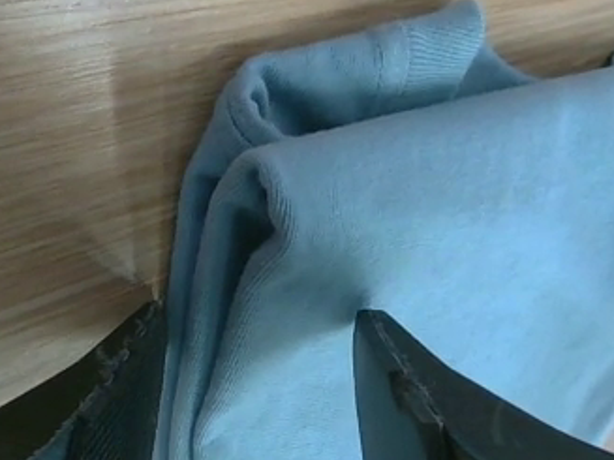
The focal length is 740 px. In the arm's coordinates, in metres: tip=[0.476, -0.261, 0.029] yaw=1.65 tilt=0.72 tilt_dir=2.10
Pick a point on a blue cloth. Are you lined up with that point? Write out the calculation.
Blue cloth: at (541, 224)
Going straight down, the gripper lands at: (261, 314)
Offset right in the image ~ 0.078 m
Offset up in the image ~ -0.004 m
Image right, in the arm's axes = (cos(yaw), sin(yaw)) = (cos(1.65), sin(1.65)) = (-0.079, 0.997)
Image up, in the arm's axes = (-sin(yaw), cos(yaw)) = (-0.997, -0.079)
Move = offset right * image right + offset up * image up = 0.078 * (-0.079, 0.997) + (-0.004) * (-0.997, -0.079) = (-0.002, 0.078) m
New position = tip + move = (0.476, -0.261) + (-0.002, 0.078) = (0.474, -0.183) m
Distance to move = sqrt((-0.002)**2 + 0.078**2) = 0.078 m
Lined up (within 0.02 m)? 0.078 >= 0.02, so no
